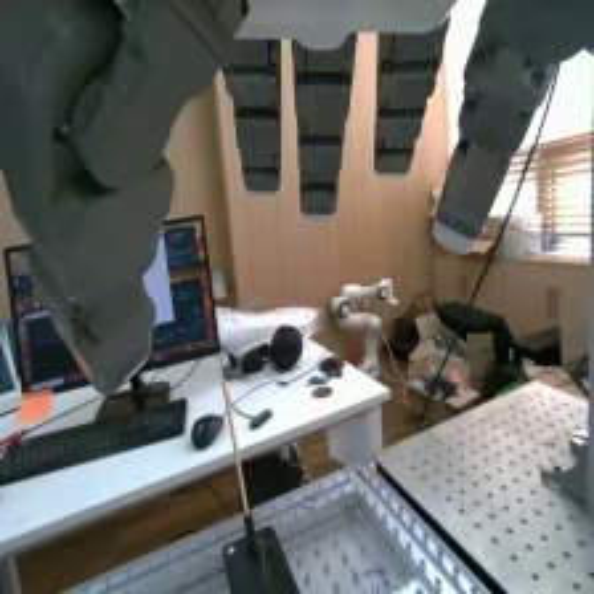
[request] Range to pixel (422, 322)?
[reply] 2625 millimeters
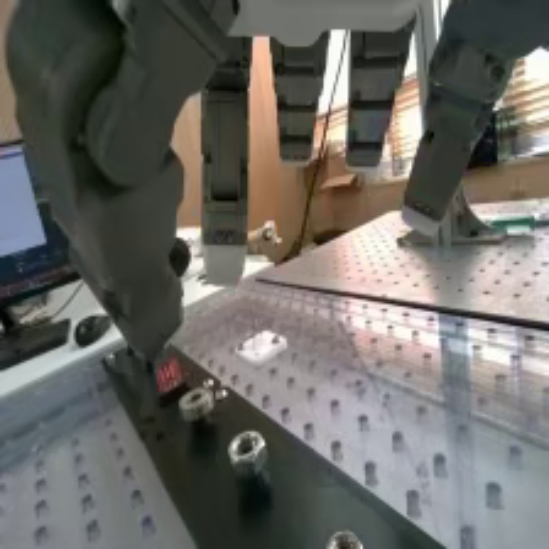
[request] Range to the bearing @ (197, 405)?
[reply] 225 millimeters
